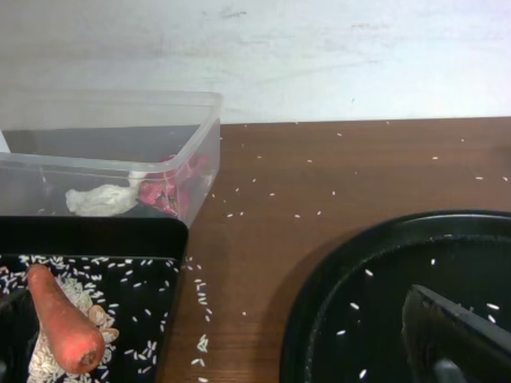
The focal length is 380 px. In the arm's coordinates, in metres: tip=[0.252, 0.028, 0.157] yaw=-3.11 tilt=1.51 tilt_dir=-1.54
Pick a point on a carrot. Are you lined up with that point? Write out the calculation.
Carrot: at (65, 320)
Spot straight below the gripper: below the picture
Error right in the picture ≈ -0.111 m
Error up in the picture ≈ 0.101 m
Picture right, in the arm's axes = (cos(yaw), sin(yaw)) = (cos(-3.11), sin(-3.11)) = (-1.000, -0.032)
Picture up, in the arm's axes = (-sin(yaw), cos(yaw)) = (0.032, -1.000)
Move = error right * picture right + error up * picture up = -0.111 * (-1.000, -0.032) + 0.101 * (0.032, -1.000) = (0.114, -0.097) m
Target = tip + move = (0.252, 0.028) + (0.114, -0.097) = (0.366, -0.069) m
Length of the move = sqrt(0.114^2 + (-0.097)^2) = 0.150 m
Lined up (within 0.02 m)? 0.150 >= 0.02, so no
